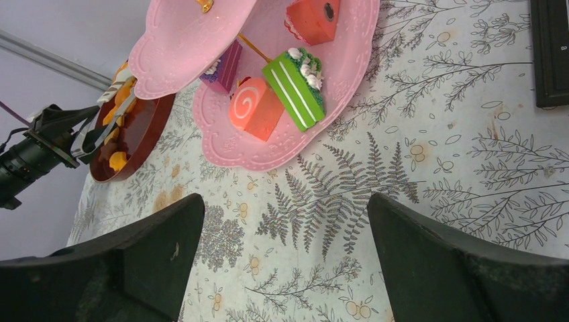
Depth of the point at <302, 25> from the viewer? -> 0.285 m.
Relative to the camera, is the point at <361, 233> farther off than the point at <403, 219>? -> Yes.
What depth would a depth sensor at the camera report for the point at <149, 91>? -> 0.249 m.
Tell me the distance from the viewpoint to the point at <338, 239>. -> 0.232 m.
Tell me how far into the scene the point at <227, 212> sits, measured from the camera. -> 0.326 m.
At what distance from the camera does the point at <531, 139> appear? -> 0.172 m.
